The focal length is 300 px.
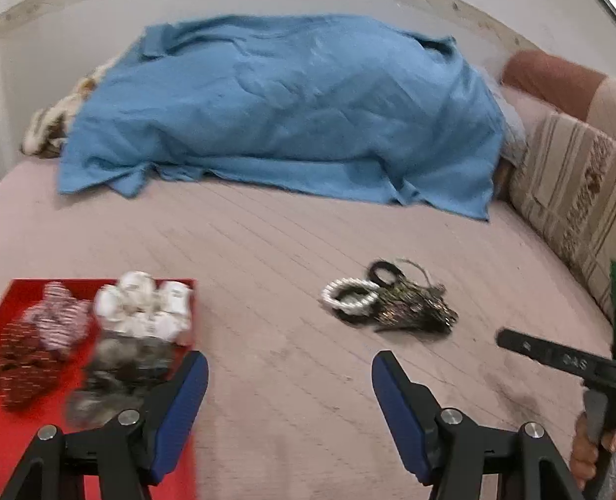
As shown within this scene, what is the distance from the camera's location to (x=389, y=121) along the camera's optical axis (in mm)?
551

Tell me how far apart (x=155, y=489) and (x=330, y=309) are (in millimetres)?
253

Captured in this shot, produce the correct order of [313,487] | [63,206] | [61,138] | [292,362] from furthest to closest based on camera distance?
[61,138] > [63,206] > [292,362] > [313,487]

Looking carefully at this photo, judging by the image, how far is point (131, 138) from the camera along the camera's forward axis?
481 mm

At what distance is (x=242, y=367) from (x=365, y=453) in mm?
134

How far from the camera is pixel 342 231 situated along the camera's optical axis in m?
0.47

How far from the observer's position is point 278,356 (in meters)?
0.27

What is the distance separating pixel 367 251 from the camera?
0.43 m

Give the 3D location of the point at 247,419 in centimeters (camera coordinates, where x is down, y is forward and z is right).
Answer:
(13.7, 21.5, -4.9)

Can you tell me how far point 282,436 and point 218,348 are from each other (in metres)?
0.10

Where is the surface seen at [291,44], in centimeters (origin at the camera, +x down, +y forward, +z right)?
(-49.0, 59.7, -3.0)

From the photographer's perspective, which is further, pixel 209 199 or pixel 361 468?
pixel 209 199

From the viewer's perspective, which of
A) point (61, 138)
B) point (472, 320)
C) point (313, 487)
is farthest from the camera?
point (61, 138)

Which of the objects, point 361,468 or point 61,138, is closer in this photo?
point 361,468

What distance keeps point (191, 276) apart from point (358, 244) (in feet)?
0.79

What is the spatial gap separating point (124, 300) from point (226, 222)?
0.23 m

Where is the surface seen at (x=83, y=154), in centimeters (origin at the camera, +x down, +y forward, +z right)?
(-20.3, 46.2, -44.0)

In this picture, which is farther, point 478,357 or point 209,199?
point 209,199

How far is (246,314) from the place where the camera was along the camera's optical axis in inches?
12.06

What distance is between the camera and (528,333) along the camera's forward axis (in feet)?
1.14

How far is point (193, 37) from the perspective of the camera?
1.976 ft

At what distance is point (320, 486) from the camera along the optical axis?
6.89 inches

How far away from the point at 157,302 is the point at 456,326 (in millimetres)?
343
